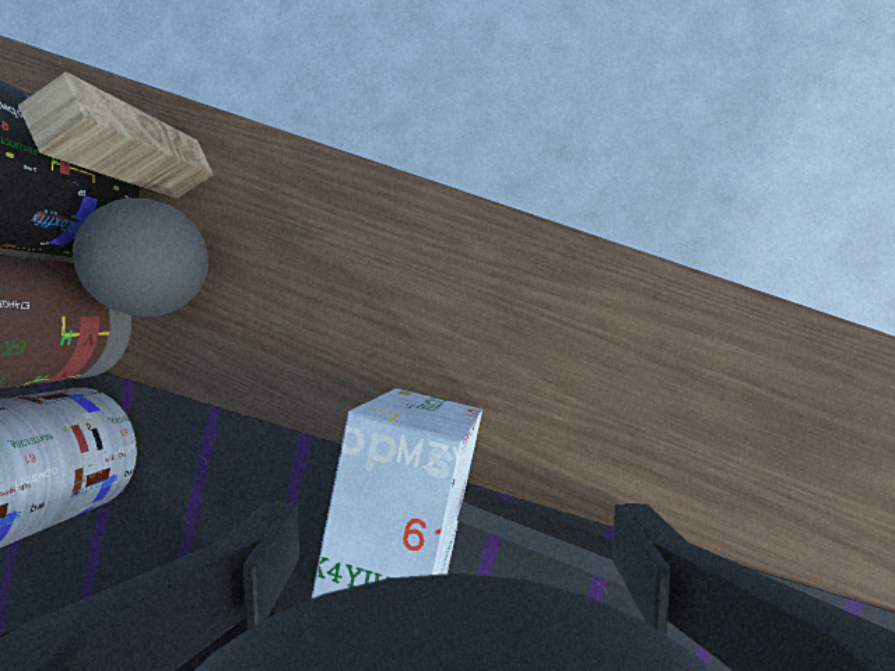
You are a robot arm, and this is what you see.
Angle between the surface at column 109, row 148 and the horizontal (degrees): 90
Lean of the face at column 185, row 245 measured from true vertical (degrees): 12
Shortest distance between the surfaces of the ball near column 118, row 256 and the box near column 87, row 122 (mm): 7
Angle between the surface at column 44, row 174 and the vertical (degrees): 0
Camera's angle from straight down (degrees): 10
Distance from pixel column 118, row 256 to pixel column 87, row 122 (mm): 55
